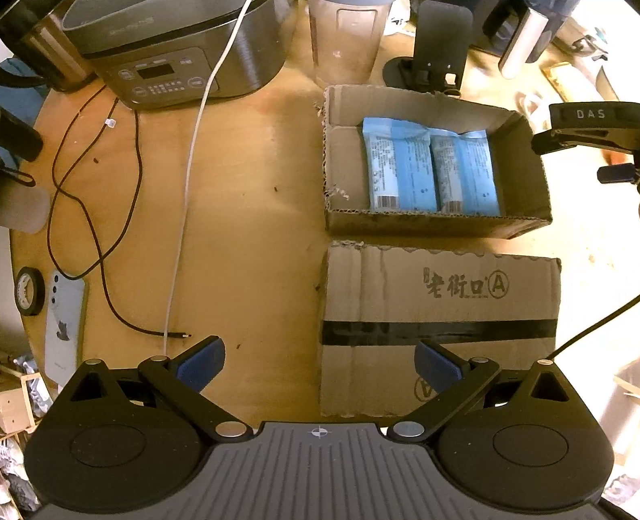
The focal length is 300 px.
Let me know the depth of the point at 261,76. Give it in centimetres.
28.2 centimetres
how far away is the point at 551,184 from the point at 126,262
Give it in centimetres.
57.3 centimetres
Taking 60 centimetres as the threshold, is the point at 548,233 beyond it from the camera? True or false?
false
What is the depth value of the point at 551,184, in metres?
0.328 metres
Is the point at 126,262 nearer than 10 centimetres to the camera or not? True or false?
false
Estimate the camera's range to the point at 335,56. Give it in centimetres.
26.8 centimetres
